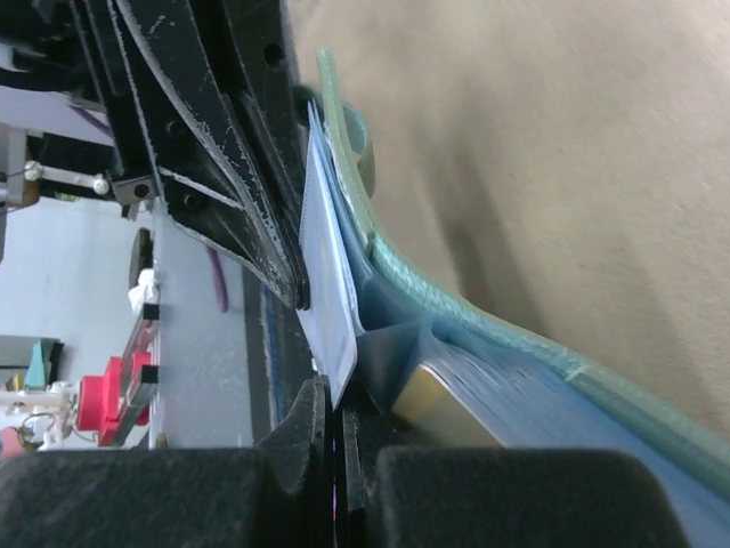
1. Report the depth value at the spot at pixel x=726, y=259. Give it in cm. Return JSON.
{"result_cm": 13.1}
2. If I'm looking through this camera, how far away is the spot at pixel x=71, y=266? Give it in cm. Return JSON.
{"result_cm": 281.4}
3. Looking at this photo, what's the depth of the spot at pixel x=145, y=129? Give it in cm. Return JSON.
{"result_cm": 17.8}
